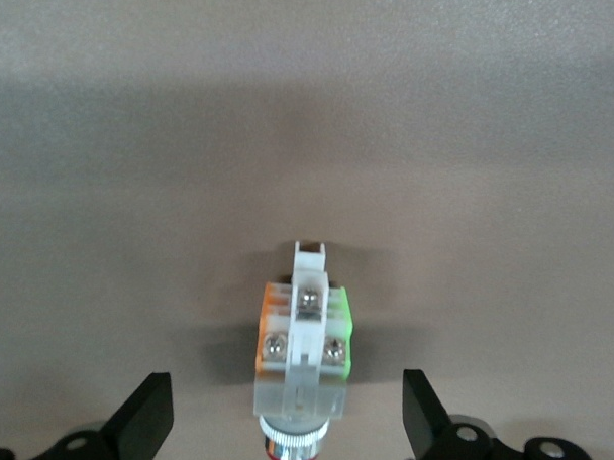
* **the point at x=585, y=370 camera range:** 0.170 metres.
* **the point at x=36, y=449 camera distance:** 0.181 metres.
* **the point at x=509, y=195 z distance from camera:** 0.137 metres.
* **estimated 3D distance, the point at x=99, y=241 to the point at x=509, y=195:** 0.147 metres.
